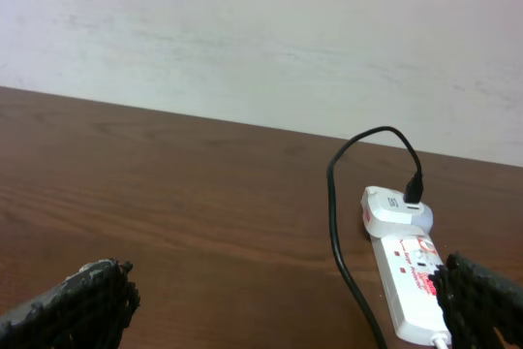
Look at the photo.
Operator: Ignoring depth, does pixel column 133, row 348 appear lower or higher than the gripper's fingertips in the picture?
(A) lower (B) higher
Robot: (A) lower
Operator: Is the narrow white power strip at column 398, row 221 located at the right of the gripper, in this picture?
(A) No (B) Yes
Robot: (B) Yes
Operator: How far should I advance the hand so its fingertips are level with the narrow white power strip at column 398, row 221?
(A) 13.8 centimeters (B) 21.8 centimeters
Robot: (B) 21.8 centimeters
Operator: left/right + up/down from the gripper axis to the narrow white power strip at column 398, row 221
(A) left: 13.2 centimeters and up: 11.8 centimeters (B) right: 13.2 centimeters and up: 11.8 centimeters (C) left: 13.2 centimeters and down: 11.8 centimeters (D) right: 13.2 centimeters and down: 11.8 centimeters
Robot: (D) right: 13.2 centimeters and down: 11.8 centimeters
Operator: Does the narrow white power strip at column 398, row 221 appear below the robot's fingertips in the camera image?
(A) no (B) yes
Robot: (A) no
